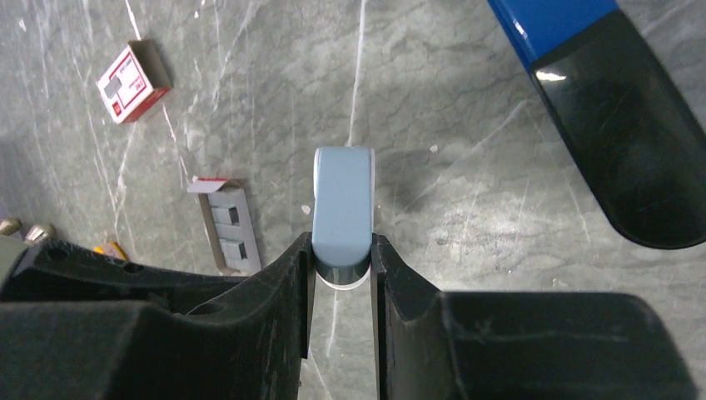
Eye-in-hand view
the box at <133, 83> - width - 4.0 centimetres
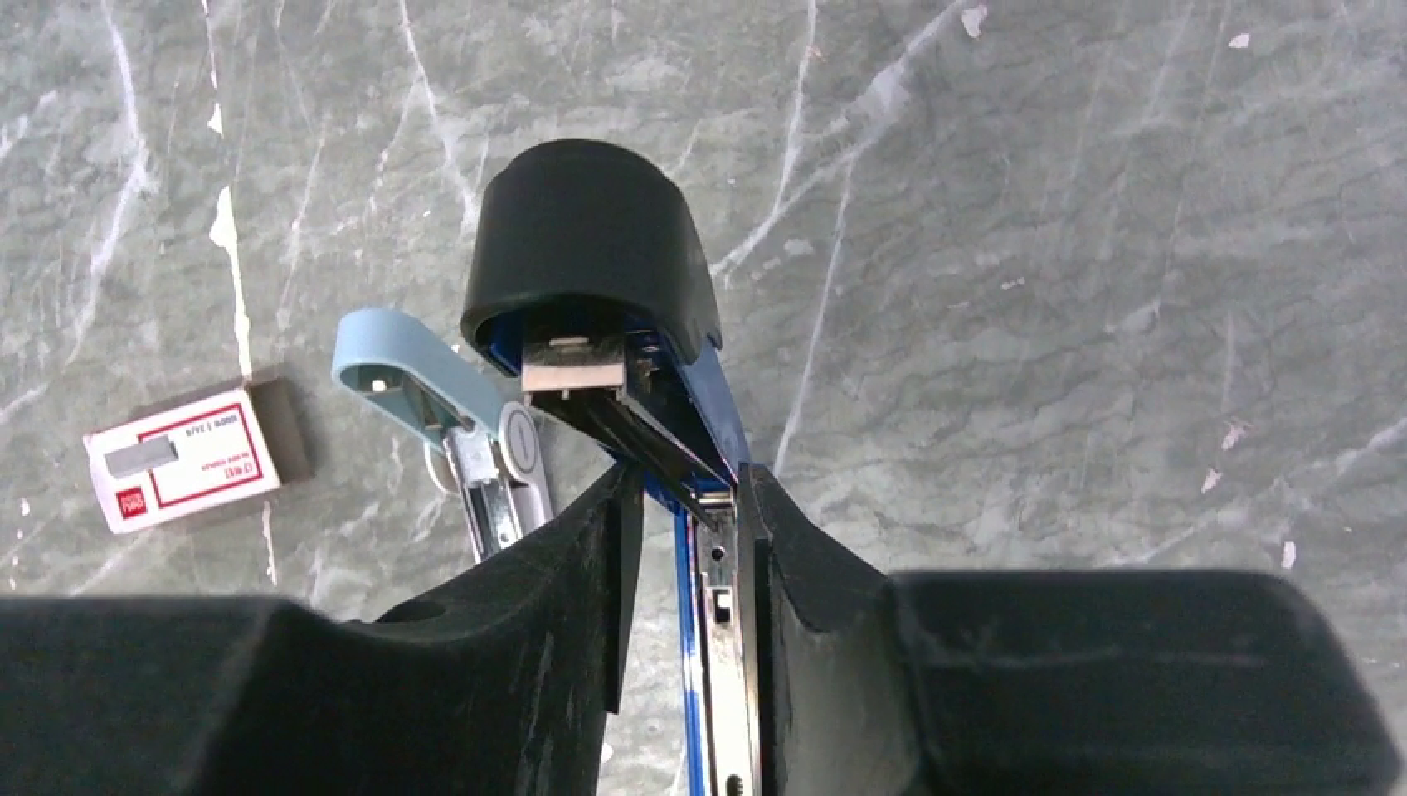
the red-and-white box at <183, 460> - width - 3.6 centimetres
